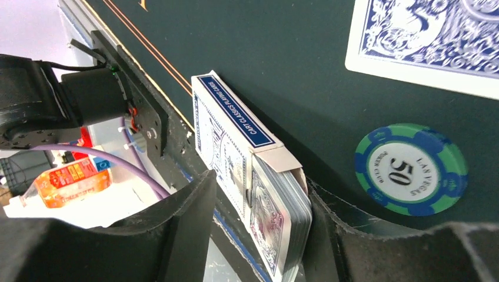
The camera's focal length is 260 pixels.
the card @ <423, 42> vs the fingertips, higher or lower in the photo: higher
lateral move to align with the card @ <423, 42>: right by 6.1 cm
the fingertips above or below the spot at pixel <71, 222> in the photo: above
